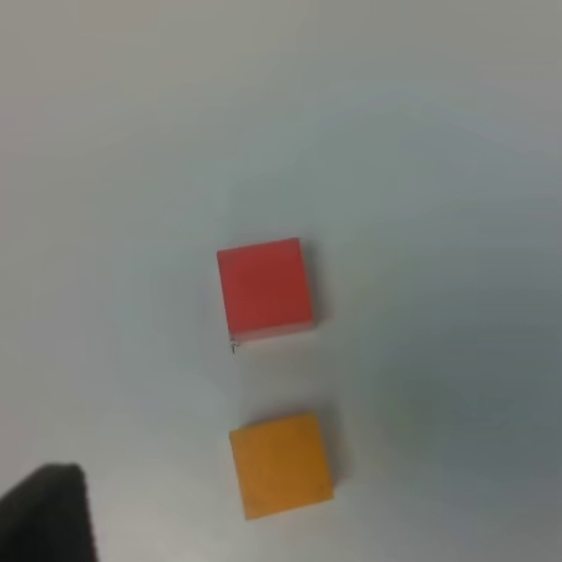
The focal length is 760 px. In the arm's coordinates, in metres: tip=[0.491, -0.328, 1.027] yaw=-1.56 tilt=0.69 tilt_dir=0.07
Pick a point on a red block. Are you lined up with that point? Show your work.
Red block: at (263, 277)
Where the gripper would land if lowered straight down: (332, 515)
Offset right in the image ≈ -0.033 m
Offset up in the image ≈ 0.109 m
Image right, in the arm's axes = (cos(yaw), sin(yaw)) = (cos(-1.56), sin(-1.56)) = (0.011, -1.000)
Image up, in the arm's axes = (-sin(yaw), cos(yaw)) = (1.000, 0.011)
Move = offset right × image right + offset up × image up = -0.033 × (0.011, -1.000) + 0.109 × (1.000, 0.011) = (0.109, 0.034) m
Target = tip + move = (0.491, -0.328) + (0.109, 0.034) = (0.600, -0.294) m
Length of the move = √(0.109² + 0.034²) = 0.114 m
Lined up (within 0.02 m)? 0.114 ≥ 0.02, so no
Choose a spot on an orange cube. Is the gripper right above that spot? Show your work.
Orange cube: at (281, 455)
Where the gripper would land if lowered straight down: (332, 515)
Offset right in the image ≈ -0.024 m
Offset up in the image ≈ 0.025 m
Image right, in the arm's axes = (cos(yaw), sin(yaw)) = (cos(-1.56), sin(-1.56)) = (0.011, -1.000)
Image up, in the arm's axes = (-sin(yaw), cos(yaw)) = (1.000, 0.011)
Move = offset right × image right + offset up × image up = -0.024 × (0.011, -1.000) + 0.025 × (1.000, 0.011) = (0.025, 0.024) m
Target = tip + move = (0.491, -0.328) + (0.025, 0.024) = (0.516, -0.304) m
Length of the move = √(0.025² + 0.024²) = 0.035 m
Lined up (within 0.02 m)? 0.035 ≥ 0.02, so no
